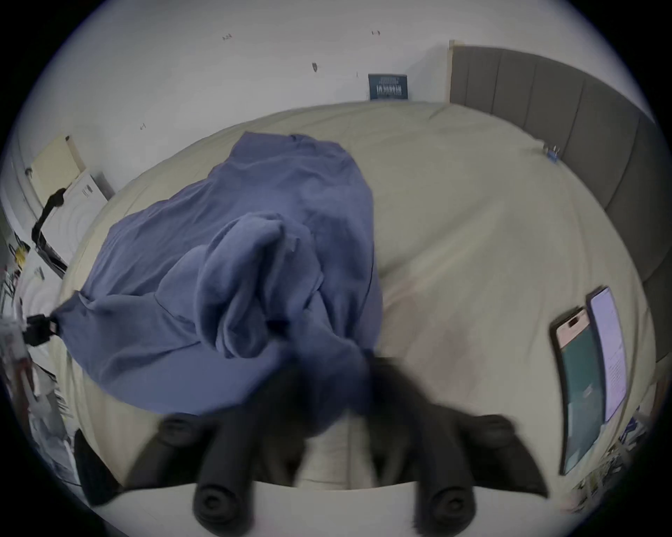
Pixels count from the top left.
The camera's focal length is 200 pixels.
How far into the scene is the surface at (x=222, y=157), counting from the camera?

About 36.2 cm

How far does the camera sit from the surface at (x=500, y=260)?

About 13.9 cm

please estimate depth for the surface at (x=193, y=170)

About 36.4 cm

